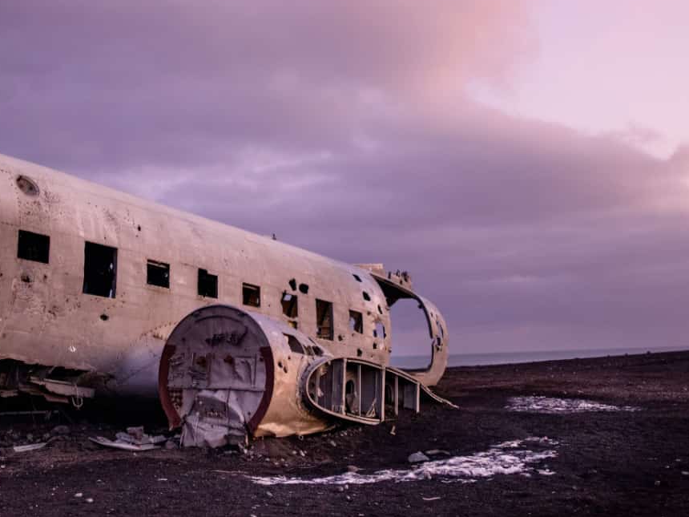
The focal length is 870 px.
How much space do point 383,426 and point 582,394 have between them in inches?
349

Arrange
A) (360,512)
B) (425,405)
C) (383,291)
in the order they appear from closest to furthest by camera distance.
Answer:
(360,512) < (425,405) < (383,291)

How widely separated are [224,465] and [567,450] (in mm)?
5819

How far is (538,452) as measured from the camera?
51.4 feet

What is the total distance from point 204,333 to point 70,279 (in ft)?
9.13

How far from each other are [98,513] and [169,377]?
18.6 ft

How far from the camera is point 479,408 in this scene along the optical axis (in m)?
22.7

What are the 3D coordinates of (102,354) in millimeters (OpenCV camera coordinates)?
(-4749, 1888, 16818)

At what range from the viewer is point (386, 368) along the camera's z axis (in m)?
20.7

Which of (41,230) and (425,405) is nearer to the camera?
(41,230)

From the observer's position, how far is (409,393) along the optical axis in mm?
22058

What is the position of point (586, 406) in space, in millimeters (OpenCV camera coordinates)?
(5835, 3587, 22642)

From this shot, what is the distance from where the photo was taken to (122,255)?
57.5 ft

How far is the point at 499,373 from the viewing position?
4581 cm

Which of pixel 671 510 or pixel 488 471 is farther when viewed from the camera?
pixel 488 471

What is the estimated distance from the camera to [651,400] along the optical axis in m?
24.0

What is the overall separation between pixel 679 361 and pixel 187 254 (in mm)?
27019

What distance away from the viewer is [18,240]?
50.5 feet

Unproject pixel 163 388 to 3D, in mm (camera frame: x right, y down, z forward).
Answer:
(-3434, 2442, 16376)

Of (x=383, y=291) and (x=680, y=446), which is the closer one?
(x=680, y=446)

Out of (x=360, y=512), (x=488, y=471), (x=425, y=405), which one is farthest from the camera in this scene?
(x=425, y=405)

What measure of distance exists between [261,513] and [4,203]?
25.4 feet

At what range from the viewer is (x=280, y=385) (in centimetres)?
1578
